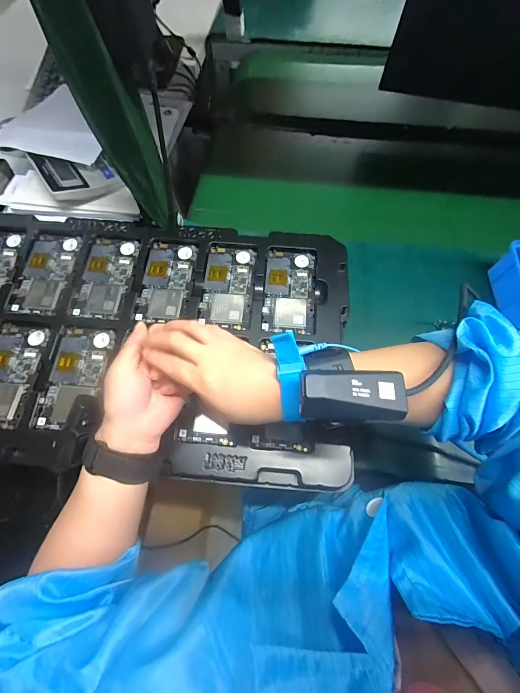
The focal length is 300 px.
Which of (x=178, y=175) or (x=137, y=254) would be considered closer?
(x=137, y=254)

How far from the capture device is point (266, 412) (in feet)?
0.805

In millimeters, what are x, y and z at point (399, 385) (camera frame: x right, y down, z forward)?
(94, 26, 205)

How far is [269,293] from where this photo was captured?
1.344ft

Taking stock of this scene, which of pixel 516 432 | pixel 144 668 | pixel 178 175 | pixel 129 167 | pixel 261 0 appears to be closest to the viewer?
pixel 144 668

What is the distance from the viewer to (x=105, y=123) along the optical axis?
0.340 m

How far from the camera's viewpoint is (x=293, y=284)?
16.34 inches

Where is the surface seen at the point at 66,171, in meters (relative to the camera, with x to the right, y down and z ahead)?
(-0.303, -0.275, 0.477)

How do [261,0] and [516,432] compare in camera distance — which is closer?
[516,432]

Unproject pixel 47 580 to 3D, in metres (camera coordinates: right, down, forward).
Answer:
(-0.165, 0.182, 0.237)

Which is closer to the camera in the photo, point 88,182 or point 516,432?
point 516,432

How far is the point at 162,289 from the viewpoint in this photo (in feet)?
1.351

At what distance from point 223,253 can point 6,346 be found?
11.75 inches

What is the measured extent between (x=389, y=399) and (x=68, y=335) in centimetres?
37.9

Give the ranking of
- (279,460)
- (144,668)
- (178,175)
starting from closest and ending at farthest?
(144,668)
(279,460)
(178,175)

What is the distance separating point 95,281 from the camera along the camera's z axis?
0.413 metres

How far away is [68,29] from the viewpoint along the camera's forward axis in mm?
274

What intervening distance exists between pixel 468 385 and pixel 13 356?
474mm

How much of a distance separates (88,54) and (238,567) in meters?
0.483

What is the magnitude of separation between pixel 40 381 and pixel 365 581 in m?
0.388

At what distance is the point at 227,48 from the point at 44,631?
1119 millimetres

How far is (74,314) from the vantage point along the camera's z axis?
1.301ft

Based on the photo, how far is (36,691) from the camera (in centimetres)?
19.2
